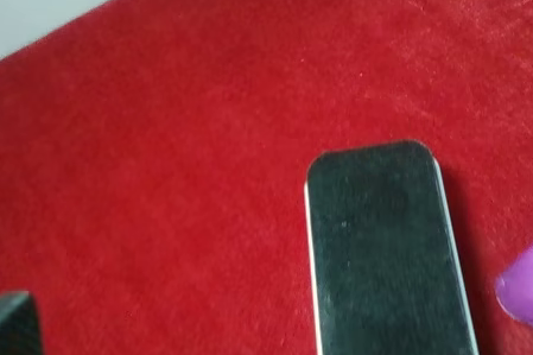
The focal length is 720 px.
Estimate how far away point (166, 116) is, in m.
0.430
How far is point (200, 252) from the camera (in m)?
0.365
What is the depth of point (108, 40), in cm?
48.5
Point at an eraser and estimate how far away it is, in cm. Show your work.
Pixel: (394, 295)
Endpoints: (314, 302), (464, 290)
Apparent size = sqrt((464 - 314)^2 + (302 - 290)^2) = 150 px
True size: about 6.3 cm
Depth = focal length * true size / apparent size = 720 * 6.3 / 150 = 30.2 cm
